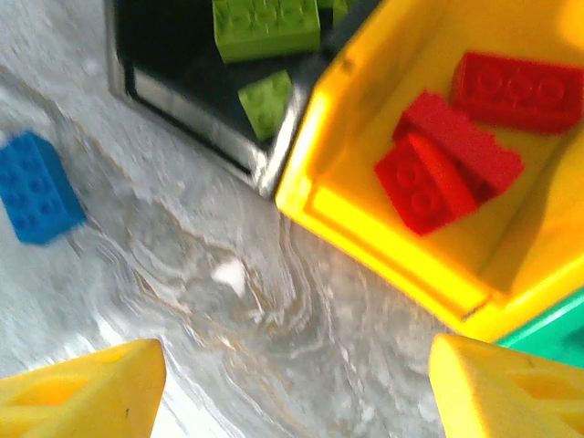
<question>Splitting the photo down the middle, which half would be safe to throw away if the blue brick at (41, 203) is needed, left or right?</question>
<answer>Right.</answer>
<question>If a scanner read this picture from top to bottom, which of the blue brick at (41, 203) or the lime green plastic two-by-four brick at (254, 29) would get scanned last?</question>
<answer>The blue brick.</answer>
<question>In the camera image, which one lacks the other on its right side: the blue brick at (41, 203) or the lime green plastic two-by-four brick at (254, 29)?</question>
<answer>The lime green plastic two-by-four brick.</answer>
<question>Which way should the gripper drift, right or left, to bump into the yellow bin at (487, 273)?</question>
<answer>Right.</answer>
